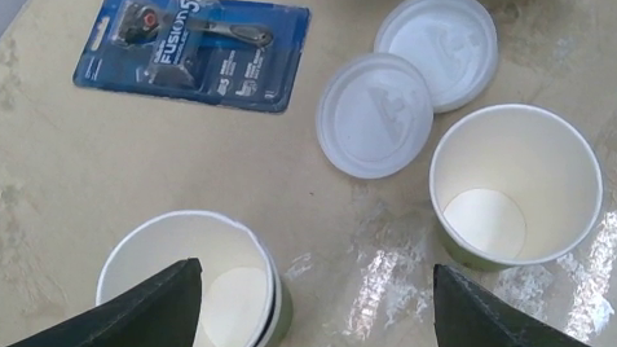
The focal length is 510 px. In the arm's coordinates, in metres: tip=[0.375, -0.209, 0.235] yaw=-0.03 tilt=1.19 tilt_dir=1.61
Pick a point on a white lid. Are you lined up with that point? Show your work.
White lid: at (440, 29)
Going straight down, the gripper lands at: (376, 335)
Offset right in the picture ≈ 0.057 m
Offset up in the picture ≈ 0.226 m
Picture right, in the arm's axes = (cos(yaw), sin(yaw)) = (cos(-0.03), sin(-0.03)) = (1.000, -0.030)
Picture up, in the arm's axes = (-sin(yaw), cos(yaw)) = (0.030, 1.000)
Move = offset right × picture right + offset up × picture up = 0.057 × (1.000, -0.030) + 0.226 × (0.030, 1.000) = (0.064, 0.224) m
New position = tip + move = (0.375, -0.209) + (0.064, 0.224) = (0.439, 0.015) m
Distance to move = √(0.064² + 0.224²) = 0.233 m
Lined up (within 0.02 m)? 0.233 ≥ 0.02, so no
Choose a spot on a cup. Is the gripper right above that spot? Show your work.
Cup: at (514, 171)
Going straight down, the gripper lands at: (376, 335)
Offset right in the picture ≈ 0.097 m
Offset up in the picture ≈ 0.102 m
Picture right, in the arm's axes = (cos(yaw), sin(yaw)) = (cos(-0.03), sin(-0.03)) = (1.000, -0.030)
Picture up, in the arm's axes = (-sin(yaw), cos(yaw)) = (0.030, 1.000)
Move = offset right × picture right + offset up × picture up = 0.097 × (1.000, -0.030) + 0.102 × (0.030, 1.000) = (0.100, 0.099) m
New position = tip + move = (0.375, -0.209) + (0.100, 0.099) = (0.475, -0.110) m
Distance to move = √(0.100² + 0.099²) = 0.141 m
Lined up (within 0.02 m)? 0.141 ≥ 0.02, so no
